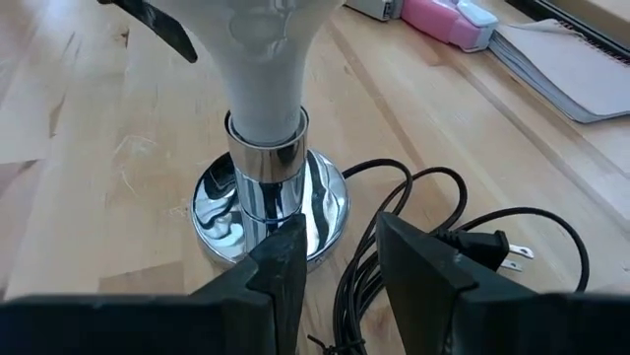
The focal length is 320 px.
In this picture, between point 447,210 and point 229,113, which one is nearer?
point 229,113

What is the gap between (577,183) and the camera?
9.82 inches

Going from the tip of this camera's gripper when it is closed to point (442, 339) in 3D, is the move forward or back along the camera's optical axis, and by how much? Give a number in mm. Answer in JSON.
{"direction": "back", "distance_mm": 43}

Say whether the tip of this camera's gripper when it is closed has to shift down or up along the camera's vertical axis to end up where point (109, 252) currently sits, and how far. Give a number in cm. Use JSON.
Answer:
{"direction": "down", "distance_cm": 2.5}

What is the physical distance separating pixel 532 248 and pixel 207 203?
21.1 centimetres

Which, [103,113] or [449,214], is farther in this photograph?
[103,113]

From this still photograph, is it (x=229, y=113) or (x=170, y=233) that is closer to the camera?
(x=229, y=113)

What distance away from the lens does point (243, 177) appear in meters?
0.161

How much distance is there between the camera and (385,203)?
0.219 meters

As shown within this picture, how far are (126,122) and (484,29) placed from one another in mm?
375

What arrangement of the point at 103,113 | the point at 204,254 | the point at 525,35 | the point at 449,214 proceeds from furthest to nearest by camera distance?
the point at 525,35
the point at 103,113
the point at 449,214
the point at 204,254

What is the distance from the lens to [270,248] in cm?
7.8

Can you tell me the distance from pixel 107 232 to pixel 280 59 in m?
0.159

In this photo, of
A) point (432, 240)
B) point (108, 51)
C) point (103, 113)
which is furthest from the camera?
point (108, 51)

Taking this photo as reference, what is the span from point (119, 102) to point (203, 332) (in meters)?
0.288

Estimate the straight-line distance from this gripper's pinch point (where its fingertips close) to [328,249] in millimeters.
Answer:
82

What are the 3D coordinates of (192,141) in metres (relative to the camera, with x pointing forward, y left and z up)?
(0.245, 0.092, 0.028)

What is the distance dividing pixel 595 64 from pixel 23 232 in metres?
0.532

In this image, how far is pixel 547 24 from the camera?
40.9cm

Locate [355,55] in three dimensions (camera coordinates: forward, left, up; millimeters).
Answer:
(347, -48, 133)

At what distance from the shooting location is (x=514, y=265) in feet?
0.653

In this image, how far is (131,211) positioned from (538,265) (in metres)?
0.261

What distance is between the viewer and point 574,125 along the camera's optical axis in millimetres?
298

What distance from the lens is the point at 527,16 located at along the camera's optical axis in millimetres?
455

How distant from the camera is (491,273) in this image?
0.065 m

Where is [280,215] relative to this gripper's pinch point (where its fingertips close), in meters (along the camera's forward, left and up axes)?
(0.073, 0.028, -0.003)

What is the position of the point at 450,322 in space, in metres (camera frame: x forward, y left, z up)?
(0.063, -0.027, -0.029)
